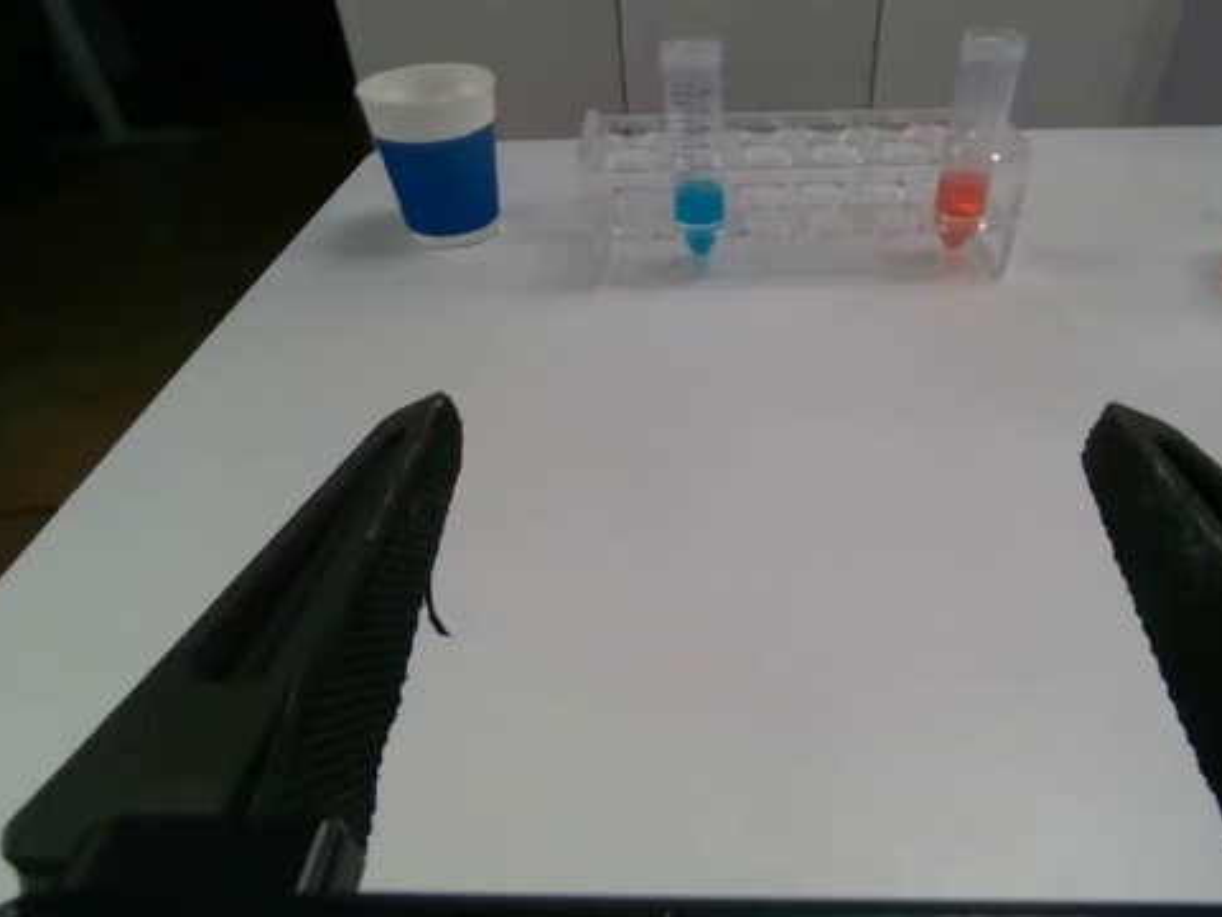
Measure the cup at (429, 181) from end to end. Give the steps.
Real size ≈ 10.8 cm
Endpoints: (424, 64), (432, 245)
Apparent size = √((432 - 424)² + (245 - 64)²) = 181 px
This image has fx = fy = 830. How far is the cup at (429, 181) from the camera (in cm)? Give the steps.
Depth = focal length × real size / apparent size = 830 × 10.8 / 181 = 49.5 cm
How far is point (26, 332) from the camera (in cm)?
196.4
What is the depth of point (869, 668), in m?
0.270
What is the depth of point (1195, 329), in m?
0.421
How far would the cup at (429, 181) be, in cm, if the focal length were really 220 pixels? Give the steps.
Depth = focal length × real size / apparent size = 220 × 10.8 / 181 = 13.1 cm
